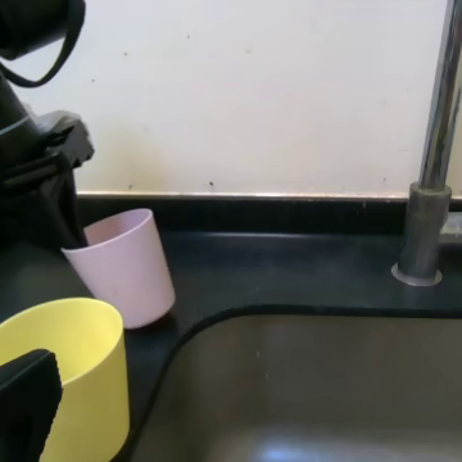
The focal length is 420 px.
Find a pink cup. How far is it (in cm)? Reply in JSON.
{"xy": [119, 265], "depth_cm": 30.9}
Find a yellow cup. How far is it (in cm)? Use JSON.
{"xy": [72, 326], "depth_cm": 27.1}
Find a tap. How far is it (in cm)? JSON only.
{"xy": [436, 226], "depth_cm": 38.4}
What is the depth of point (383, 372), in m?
0.314
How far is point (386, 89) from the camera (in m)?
0.447
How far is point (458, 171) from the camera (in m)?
0.477
